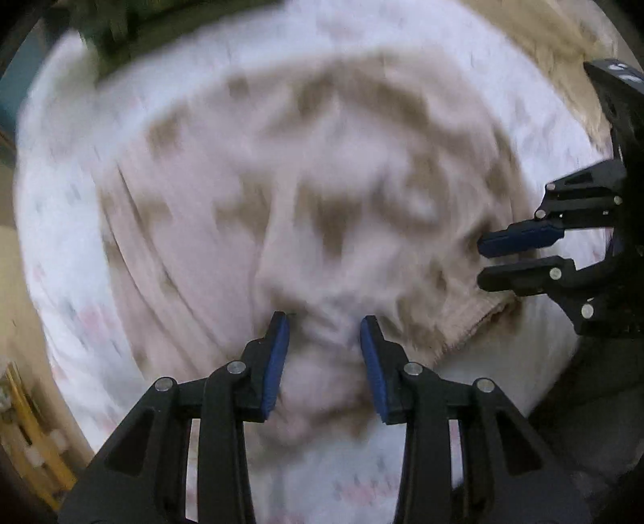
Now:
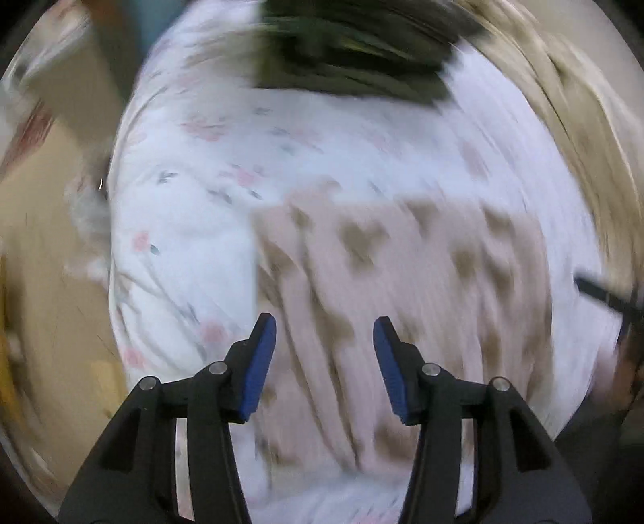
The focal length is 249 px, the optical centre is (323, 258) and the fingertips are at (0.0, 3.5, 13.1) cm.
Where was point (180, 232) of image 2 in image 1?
[54, 246]
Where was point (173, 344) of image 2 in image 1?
[71, 346]
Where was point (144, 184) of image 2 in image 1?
[32, 227]
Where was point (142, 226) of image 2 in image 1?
[36, 259]
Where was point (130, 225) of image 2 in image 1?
[30, 264]
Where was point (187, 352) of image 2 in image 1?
[79, 349]
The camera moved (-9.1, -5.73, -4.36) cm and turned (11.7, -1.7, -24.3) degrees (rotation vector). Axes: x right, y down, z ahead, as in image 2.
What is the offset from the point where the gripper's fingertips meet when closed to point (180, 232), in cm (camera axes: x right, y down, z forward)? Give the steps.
Match in image 1: (54, 246)
Lens distortion: too large to triangulate
Depth by eye: about 17.1 cm
Right of the camera: about -11.2 cm
Down from the camera: about -2.1 cm
Offset = (right, down, depth) - fingertips = (-11.2, -2.1, 17.1) - (0.0, 3.5, 13.1) = (-11.2, -5.6, 4.0) cm
Between the fingers? no
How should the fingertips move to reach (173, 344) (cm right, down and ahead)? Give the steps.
Match in image 1: (71, 346)
Lens distortion: too large to triangulate
Depth by eye: about 14.1 cm
Right of the camera: about -10.3 cm
Down from the camera: about 5.9 cm
Offset = (right, down, depth) - fingertips = (-10.3, 5.9, 14.1) - (0.0, 3.5, 13.1) = (-10.3, 2.4, 1.0) cm
Between the fingers? no
